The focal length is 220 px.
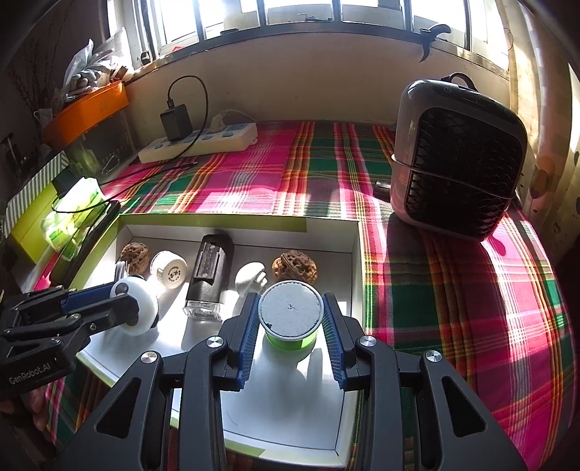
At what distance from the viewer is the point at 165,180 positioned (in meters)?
0.303

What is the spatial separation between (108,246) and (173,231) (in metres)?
0.082

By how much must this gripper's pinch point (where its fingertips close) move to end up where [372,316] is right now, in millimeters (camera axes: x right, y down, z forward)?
(56, 13, 9)

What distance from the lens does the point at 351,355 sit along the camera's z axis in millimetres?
74

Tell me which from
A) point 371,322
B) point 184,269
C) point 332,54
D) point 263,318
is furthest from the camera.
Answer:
point 332,54

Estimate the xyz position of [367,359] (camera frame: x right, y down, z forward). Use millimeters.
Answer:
(30, 44, 72)

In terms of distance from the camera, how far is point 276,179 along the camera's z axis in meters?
0.258

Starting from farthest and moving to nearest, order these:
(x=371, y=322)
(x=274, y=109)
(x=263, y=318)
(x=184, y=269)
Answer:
1. (x=274, y=109)
2. (x=184, y=269)
3. (x=371, y=322)
4. (x=263, y=318)

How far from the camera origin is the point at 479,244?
163mm

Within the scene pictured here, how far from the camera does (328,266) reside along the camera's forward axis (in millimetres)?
166

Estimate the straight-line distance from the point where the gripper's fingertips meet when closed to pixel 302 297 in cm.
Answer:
1.9

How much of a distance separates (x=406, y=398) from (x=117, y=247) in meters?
0.288

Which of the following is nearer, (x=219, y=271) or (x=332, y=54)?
(x=219, y=271)

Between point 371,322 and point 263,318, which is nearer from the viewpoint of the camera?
point 263,318

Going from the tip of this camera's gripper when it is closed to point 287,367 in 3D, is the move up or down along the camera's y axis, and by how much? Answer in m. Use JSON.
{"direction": "down", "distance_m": 0.038}

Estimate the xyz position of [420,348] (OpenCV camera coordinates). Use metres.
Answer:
(0.087, 0.069, 0.116)

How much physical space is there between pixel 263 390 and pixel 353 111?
46.0 cm

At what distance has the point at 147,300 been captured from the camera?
135 mm

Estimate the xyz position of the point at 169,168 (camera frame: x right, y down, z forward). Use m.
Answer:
(-0.207, -0.131, 0.336)

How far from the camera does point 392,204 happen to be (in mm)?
188

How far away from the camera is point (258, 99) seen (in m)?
0.388

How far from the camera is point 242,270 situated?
0.473 feet

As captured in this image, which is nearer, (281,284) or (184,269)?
(281,284)

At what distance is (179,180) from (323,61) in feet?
1.099

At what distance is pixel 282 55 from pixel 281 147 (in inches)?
8.15

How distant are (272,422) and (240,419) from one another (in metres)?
0.019

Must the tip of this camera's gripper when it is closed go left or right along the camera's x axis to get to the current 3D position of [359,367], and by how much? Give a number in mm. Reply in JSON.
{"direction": "right", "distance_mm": 25}
